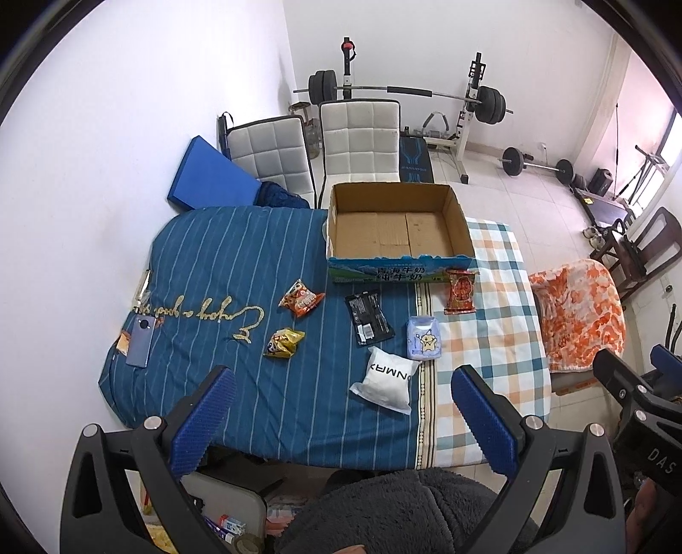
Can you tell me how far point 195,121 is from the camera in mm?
759

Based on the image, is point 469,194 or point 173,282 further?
point 469,194

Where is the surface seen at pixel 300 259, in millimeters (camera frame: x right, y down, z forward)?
(-107, -77, 671)

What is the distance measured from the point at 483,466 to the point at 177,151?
1844 millimetres

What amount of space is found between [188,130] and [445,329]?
1.092 metres

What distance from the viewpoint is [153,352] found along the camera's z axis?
1.790 ft

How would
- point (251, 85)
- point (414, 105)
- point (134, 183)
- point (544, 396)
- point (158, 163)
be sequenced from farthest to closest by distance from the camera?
point (414, 105), point (251, 85), point (158, 163), point (134, 183), point (544, 396)

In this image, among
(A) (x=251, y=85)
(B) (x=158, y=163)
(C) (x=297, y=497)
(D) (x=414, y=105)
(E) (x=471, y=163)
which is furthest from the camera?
(E) (x=471, y=163)

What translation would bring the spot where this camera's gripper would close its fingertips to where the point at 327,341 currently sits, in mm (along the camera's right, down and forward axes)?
(-32, 79, 434)

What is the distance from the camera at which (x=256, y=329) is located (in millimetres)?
584

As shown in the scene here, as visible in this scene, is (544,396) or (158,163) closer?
(544,396)

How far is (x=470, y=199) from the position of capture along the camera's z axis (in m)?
1.745

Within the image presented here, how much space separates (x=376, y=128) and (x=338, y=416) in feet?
3.937

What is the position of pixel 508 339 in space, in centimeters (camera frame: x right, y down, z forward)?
(39.7, 12.1, 52.6)

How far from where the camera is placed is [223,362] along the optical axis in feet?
1.784

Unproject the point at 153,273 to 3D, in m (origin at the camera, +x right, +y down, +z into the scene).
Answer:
(-0.577, -0.047, 0.651)

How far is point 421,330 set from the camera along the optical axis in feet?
1.804

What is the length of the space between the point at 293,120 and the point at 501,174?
6.450 feet

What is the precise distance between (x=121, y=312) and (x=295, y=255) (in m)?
0.561

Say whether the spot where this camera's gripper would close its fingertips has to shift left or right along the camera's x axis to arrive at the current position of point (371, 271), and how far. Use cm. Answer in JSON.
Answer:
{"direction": "right", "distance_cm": 6.5}

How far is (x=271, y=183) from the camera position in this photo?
1142 millimetres

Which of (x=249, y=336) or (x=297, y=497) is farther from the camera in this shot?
(x=297, y=497)

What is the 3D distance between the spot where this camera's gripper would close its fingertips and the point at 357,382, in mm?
417

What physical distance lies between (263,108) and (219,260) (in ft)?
4.046

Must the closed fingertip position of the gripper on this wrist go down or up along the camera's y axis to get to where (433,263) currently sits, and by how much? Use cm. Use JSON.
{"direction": "up", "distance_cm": 9.0}

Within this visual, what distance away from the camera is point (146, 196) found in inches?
24.57

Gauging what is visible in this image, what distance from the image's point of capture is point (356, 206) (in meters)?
0.717
